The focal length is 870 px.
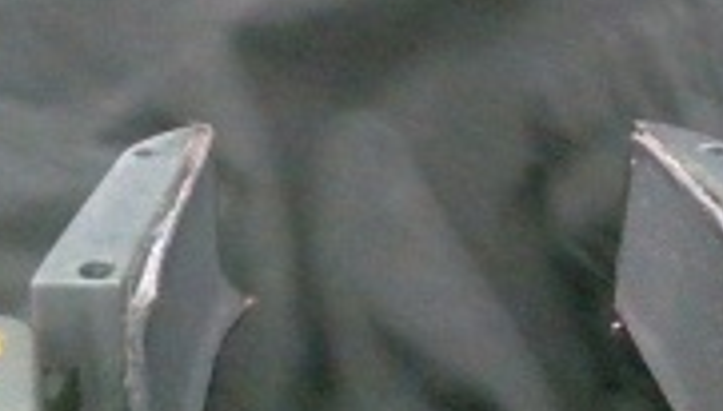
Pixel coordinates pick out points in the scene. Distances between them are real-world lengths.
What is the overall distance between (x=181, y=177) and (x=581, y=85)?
9.3 cm

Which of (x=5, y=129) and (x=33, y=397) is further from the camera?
(x=5, y=129)

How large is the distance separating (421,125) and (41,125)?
0.064 meters

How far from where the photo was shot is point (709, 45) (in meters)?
0.165

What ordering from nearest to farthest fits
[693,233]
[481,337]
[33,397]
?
1. [33,397]
2. [693,233]
3. [481,337]

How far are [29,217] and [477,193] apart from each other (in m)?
0.070

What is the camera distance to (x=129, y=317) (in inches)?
2.82

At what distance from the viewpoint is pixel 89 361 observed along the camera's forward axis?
72 mm

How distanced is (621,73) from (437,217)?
0.164ft

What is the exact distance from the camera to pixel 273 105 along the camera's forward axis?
0.482ft

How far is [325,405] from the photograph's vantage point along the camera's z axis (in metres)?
0.119

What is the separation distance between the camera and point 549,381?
0.402 feet

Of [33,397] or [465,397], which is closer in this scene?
[33,397]

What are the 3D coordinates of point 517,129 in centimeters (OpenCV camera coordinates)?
(2.7, -1.3, 15.2)

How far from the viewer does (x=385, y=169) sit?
144 mm

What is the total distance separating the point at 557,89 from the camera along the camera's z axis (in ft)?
0.518

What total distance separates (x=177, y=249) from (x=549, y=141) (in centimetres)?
8.6

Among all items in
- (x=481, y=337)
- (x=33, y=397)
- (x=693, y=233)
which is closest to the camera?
(x=33, y=397)

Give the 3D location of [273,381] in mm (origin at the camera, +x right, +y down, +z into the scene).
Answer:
(-12, 23, 119)

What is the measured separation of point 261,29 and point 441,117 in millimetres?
35

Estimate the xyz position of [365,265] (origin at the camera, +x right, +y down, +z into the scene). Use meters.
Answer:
(0.000, 0.009, 0.132)

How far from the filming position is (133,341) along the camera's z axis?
2.81 inches
